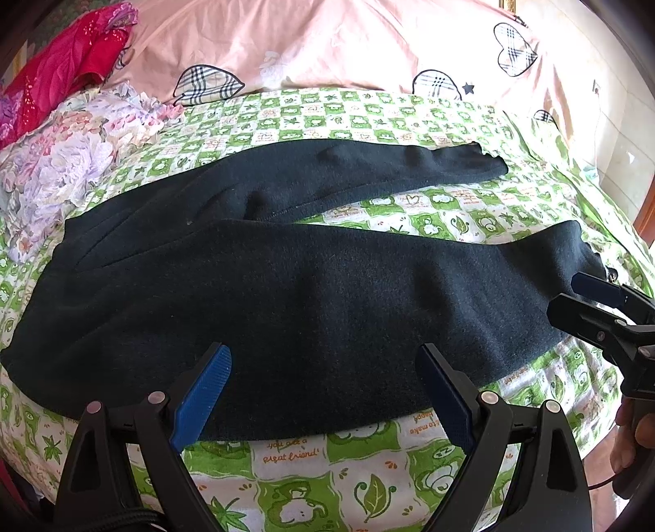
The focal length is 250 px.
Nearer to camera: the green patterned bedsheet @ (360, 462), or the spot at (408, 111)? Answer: green patterned bedsheet @ (360, 462)
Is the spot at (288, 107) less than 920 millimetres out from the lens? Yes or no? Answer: yes
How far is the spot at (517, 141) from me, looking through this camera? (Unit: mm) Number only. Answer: 424
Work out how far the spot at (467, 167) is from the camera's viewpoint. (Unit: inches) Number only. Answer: 12.4
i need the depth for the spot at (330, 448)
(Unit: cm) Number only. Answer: 11.0
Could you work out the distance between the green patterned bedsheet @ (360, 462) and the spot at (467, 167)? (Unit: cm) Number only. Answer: 39.4
